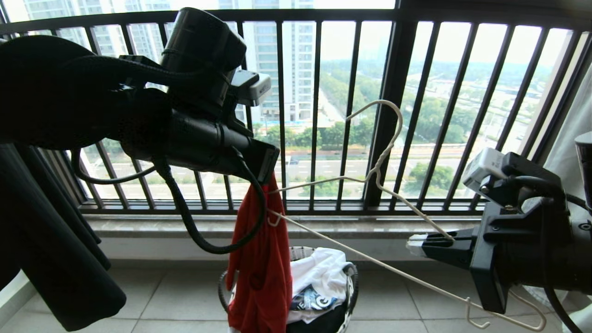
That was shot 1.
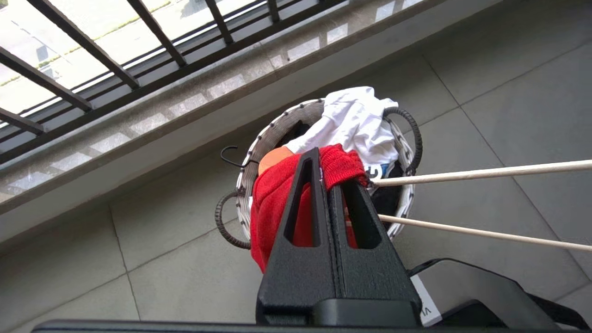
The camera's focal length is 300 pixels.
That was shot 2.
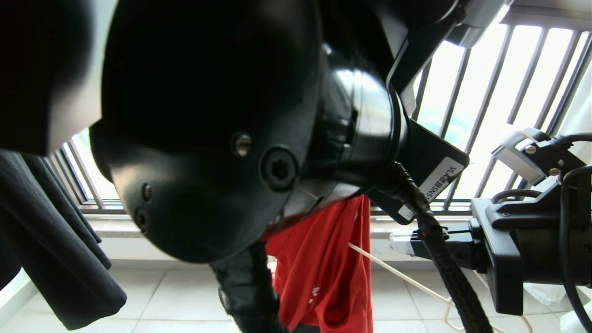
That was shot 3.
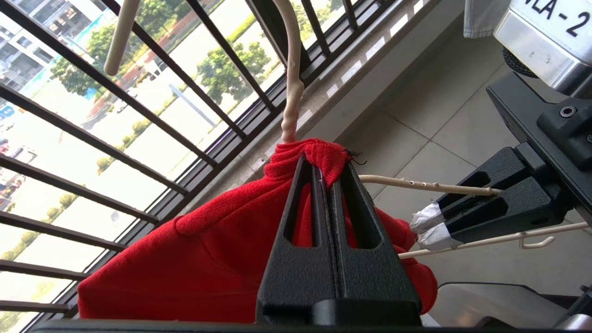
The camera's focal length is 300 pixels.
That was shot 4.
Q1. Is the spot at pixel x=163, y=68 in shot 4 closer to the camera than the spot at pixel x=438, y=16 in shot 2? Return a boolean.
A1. True

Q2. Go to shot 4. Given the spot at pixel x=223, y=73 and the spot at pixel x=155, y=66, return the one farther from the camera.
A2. The spot at pixel x=223, y=73.

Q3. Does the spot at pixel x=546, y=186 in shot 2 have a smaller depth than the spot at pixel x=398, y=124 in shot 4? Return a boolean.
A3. True

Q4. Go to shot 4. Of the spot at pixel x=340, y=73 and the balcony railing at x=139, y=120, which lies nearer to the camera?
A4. The balcony railing at x=139, y=120.

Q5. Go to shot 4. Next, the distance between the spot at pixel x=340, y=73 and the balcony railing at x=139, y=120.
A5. Around 636 millimeters.

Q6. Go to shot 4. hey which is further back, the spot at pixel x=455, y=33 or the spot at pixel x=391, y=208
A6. The spot at pixel x=455, y=33.

